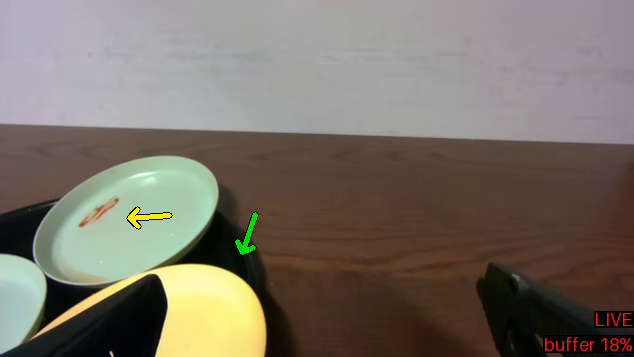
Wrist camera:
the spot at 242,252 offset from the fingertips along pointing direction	183 mm.
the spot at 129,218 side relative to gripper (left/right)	Left.
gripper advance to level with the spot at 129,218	232 mm.
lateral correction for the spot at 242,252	Left.
